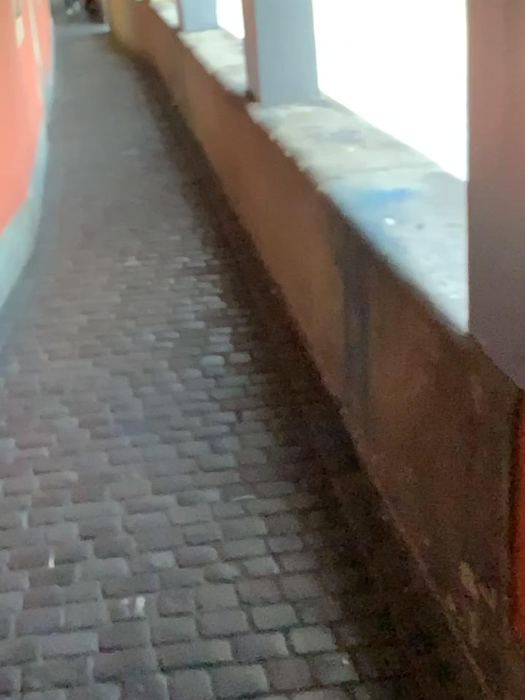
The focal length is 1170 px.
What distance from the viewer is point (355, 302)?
9.70 ft

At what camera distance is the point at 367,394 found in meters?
2.94

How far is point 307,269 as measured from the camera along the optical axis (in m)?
3.92

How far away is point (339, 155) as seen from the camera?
12.3ft

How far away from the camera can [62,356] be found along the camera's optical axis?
3976 mm

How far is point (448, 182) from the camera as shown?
3.33 m

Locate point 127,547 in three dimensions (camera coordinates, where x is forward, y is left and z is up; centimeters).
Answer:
(278, 32, -46)

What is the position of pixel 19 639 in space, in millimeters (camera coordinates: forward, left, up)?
(2457, 506, -597)

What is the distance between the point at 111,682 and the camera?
2.31 m

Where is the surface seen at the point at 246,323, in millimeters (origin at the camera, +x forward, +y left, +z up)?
(4159, 54, 94)

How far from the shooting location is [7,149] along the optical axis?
4836 millimetres

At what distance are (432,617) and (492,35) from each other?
118 cm

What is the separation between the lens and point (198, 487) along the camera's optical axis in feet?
10.0
